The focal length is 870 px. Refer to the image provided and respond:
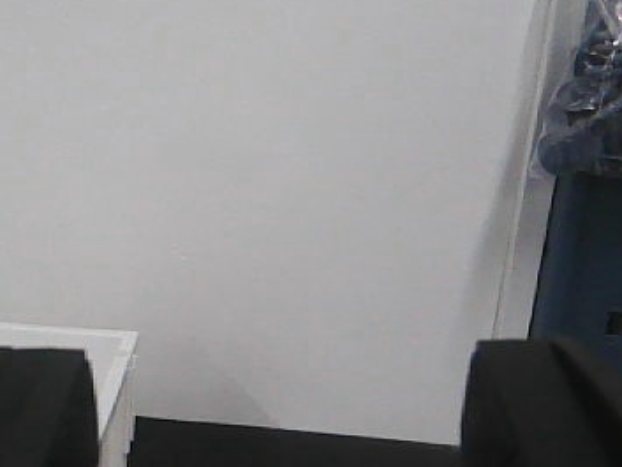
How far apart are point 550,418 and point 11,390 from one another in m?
0.059

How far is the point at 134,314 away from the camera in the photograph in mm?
748

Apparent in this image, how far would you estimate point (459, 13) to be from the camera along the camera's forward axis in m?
0.661

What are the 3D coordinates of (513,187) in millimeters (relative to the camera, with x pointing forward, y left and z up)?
(708, -163, 37)

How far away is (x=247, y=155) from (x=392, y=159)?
11.6 centimetres

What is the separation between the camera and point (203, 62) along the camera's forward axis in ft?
2.210

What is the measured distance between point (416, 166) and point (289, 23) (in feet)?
0.501

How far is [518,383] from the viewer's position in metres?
0.103

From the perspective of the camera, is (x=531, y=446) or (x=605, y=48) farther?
(x=605, y=48)

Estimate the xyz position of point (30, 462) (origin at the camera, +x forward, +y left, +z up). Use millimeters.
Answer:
(87, 28, -22)

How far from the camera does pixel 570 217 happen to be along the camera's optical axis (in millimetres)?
686

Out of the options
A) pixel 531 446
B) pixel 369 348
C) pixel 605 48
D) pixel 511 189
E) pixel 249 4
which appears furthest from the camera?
pixel 369 348

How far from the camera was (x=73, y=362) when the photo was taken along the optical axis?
0.351 feet

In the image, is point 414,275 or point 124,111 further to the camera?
point 414,275

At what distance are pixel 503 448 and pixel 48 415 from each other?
0.049 meters

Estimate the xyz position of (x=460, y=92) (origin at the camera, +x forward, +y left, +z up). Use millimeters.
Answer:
(682, -117, 110)

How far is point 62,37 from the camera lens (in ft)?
2.187

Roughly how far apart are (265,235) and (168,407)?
185 mm

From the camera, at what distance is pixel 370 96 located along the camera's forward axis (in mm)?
683

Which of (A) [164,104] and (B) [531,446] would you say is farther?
(A) [164,104]

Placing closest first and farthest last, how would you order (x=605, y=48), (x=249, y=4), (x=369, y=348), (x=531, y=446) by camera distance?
(x=531, y=446), (x=605, y=48), (x=249, y=4), (x=369, y=348)

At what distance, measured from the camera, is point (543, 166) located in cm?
61.4

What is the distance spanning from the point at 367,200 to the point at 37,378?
0.616 metres
